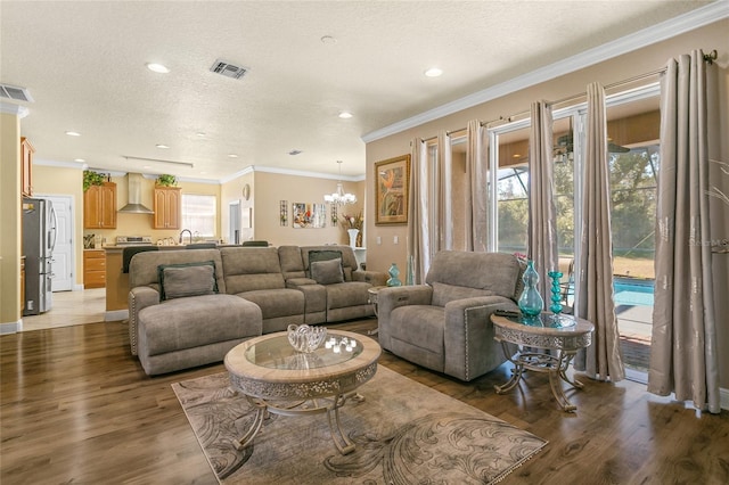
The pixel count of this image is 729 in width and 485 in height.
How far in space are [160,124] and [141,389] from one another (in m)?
3.82

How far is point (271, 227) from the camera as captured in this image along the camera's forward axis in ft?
27.0

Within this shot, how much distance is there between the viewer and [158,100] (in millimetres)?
4191

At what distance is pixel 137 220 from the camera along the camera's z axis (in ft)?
29.2

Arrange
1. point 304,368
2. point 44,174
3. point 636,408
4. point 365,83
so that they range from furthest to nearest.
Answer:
1. point 44,174
2. point 365,83
3. point 636,408
4. point 304,368

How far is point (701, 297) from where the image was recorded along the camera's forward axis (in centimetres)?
244

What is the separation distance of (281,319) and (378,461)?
2610 mm

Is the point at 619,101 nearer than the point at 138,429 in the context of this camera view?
No

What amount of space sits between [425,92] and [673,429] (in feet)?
11.7

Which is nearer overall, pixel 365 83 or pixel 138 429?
pixel 138 429

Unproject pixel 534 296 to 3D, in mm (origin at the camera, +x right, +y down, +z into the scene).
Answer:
(1270, 404, 2688)

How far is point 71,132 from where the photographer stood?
17.8ft

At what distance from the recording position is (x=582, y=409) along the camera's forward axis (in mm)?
2459

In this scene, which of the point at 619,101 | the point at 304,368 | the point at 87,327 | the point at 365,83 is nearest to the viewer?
the point at 304,368

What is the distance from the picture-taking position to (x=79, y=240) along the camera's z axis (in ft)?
25.6

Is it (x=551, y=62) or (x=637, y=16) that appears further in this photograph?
(x=551, y=62)

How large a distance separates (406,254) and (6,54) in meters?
4.54

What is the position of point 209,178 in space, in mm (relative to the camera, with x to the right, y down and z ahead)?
(-4144, -1715, 9602)

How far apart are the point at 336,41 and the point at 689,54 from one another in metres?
2.57

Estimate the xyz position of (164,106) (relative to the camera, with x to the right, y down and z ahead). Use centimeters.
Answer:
(-243, -166, 438)

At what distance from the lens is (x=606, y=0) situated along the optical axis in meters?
2.41

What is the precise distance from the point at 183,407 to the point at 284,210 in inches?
247

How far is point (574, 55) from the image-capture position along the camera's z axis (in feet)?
10.4
